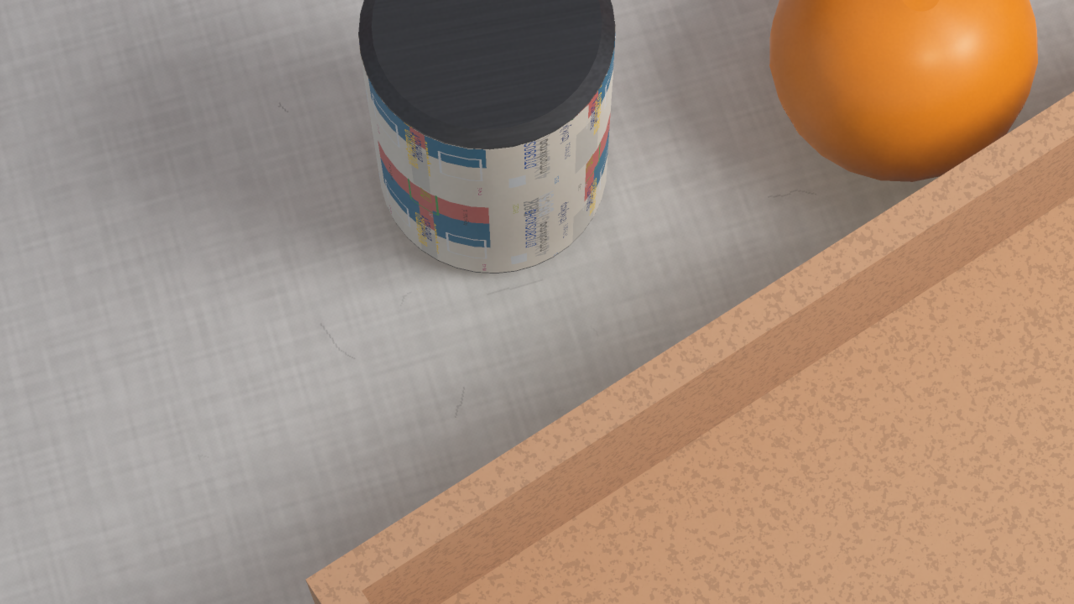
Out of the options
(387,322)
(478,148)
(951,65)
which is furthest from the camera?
(387,322)

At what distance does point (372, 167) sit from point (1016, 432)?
0.224m

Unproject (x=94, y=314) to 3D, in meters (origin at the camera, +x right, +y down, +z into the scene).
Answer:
(-0.142, 0.004, 0.800)

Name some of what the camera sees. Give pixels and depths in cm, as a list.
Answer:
- can (490,122): 70.3 cm

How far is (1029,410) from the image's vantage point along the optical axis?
78.6cm

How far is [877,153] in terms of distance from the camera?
2.520 feet

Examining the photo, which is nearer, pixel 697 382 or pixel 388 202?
pixel 697 382

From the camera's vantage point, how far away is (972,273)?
0.802 m

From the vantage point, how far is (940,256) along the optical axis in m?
0.770

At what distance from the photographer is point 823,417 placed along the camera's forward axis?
2.577 feet

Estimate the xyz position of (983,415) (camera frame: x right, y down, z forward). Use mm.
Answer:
(141, 36, 786)

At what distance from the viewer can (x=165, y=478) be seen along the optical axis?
2.566 ft

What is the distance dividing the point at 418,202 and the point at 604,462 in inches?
3.92

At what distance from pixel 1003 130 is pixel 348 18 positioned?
0.724ft

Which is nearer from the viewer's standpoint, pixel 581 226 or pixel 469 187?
pixel 469 187

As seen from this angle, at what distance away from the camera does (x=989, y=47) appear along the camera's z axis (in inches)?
29.69

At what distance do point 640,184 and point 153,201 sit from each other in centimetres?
15.9

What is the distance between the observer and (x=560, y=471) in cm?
71.4
